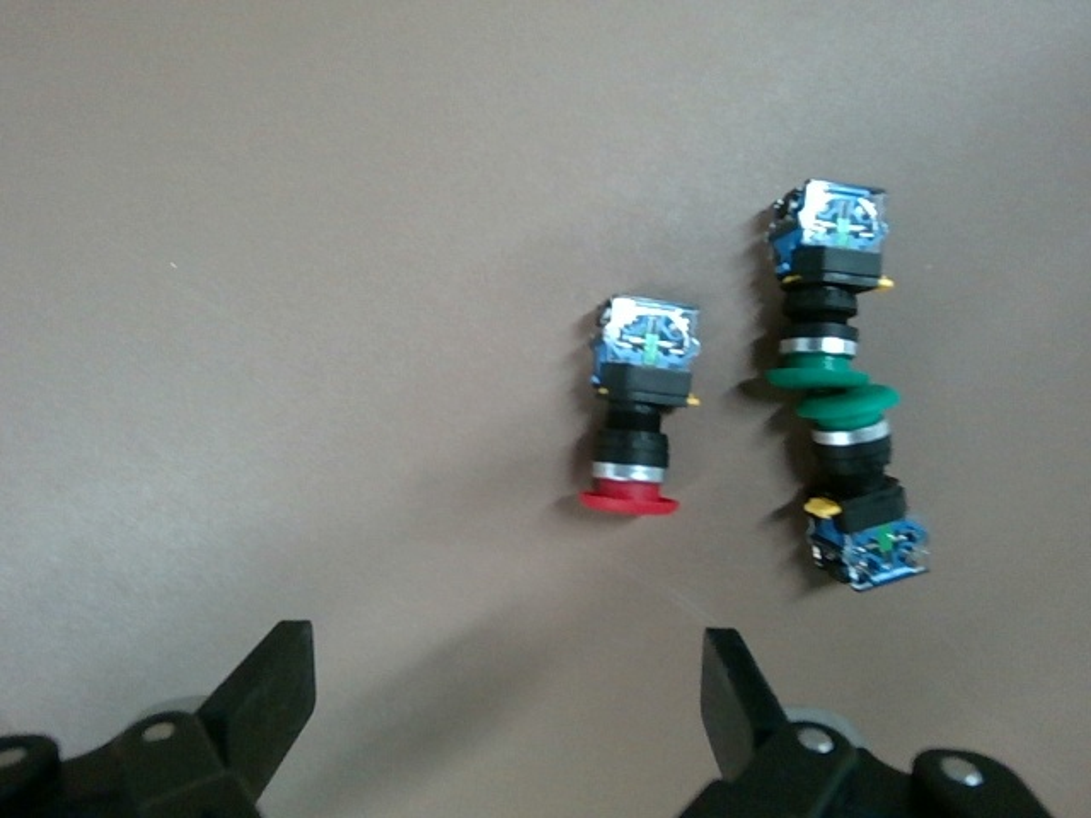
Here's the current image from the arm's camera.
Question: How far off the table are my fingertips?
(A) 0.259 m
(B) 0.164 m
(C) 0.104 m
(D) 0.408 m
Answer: (C)

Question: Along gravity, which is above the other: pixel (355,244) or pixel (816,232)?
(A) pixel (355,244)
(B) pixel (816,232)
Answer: (B)

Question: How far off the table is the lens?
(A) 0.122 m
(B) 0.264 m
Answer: (B)

